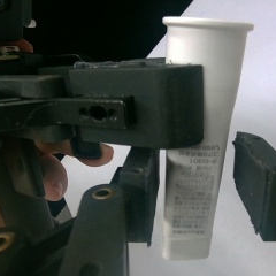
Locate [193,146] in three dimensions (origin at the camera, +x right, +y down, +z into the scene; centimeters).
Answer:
(1.5, 0.2, 6.6)

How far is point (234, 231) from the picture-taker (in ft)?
0.632

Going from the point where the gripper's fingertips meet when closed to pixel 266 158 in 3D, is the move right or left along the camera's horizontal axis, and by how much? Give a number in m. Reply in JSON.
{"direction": "right", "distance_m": 0.022}

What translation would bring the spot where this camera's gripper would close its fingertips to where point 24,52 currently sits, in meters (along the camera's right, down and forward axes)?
(-0.074, -0.046, 0.007)

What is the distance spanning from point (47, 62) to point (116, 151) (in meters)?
0.262

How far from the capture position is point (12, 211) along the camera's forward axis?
132 mm

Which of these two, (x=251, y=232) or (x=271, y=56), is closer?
(x=251, y=232)

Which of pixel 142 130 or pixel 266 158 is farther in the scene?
pixel 266 158

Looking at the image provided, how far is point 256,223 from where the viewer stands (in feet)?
0.286

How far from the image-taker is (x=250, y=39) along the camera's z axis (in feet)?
0.998

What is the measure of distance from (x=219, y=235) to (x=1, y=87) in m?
0.190

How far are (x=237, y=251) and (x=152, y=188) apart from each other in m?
0.132

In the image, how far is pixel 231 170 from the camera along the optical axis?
224 mm

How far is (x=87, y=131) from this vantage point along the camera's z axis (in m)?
0.068

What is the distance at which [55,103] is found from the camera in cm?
6.4

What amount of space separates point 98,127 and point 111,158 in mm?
71

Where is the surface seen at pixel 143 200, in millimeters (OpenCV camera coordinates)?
(2, 22, 87)

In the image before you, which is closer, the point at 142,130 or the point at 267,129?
the point at 142,130

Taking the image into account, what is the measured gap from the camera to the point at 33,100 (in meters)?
0.065

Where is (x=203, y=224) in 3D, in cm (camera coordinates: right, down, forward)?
(2.1, 2.8, 7.7)

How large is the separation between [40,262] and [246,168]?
7.8cm

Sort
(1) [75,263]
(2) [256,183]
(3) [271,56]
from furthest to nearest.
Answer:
1. (3) [271,56]
2. (2) [256,183]
3. (1) [75,263]

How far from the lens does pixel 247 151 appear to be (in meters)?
0.098

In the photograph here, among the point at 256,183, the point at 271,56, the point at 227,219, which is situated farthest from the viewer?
the point at 271,56

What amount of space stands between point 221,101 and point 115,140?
0.029 metres

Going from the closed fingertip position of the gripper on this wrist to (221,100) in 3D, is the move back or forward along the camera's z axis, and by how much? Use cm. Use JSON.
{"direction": "back", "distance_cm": 4.9}

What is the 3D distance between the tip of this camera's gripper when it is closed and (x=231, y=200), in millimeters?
122
